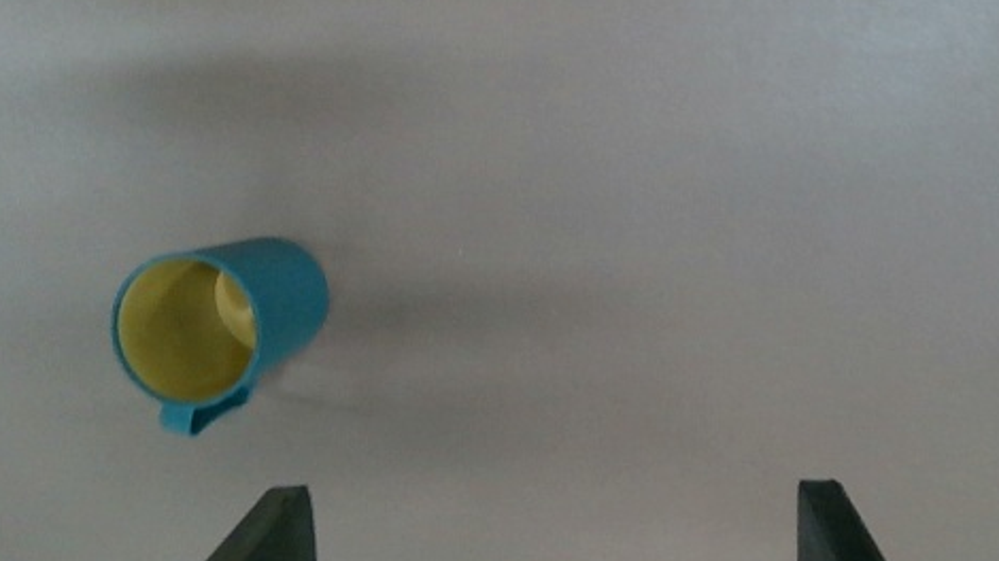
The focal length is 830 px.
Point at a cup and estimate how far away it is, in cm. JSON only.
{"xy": [207, 319], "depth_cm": 50.0}
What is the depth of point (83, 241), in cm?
52.0
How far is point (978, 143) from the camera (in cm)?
48.3
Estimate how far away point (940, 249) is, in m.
0.49
